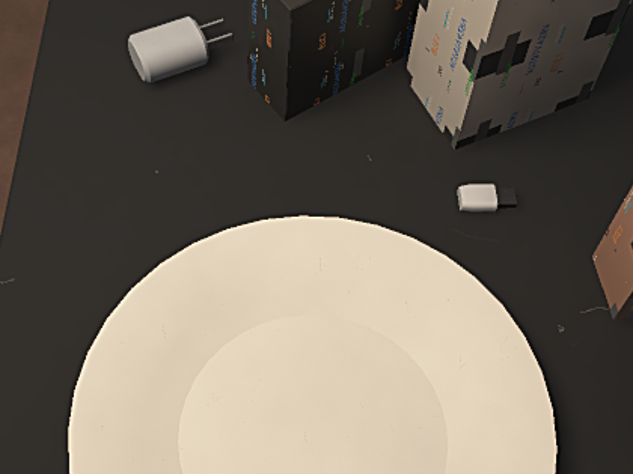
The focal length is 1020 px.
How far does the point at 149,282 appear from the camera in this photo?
0.52m

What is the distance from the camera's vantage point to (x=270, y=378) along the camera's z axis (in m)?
0.52

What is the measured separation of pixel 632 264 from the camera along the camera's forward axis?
52.2cm

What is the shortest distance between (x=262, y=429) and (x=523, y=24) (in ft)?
0.82

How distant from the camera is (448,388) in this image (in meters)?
0.52

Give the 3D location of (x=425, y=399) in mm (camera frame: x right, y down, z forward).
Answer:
(56, 83, 518)

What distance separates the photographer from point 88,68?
2.049 ft

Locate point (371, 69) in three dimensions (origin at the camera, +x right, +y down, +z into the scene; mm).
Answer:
(34, -103, 630)

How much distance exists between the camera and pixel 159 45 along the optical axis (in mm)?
604

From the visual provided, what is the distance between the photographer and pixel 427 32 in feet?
1.92

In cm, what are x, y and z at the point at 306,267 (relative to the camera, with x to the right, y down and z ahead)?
(-0.5, 1.6, 54.5)

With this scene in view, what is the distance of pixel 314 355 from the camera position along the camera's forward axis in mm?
528

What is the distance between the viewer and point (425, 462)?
501 millimetres
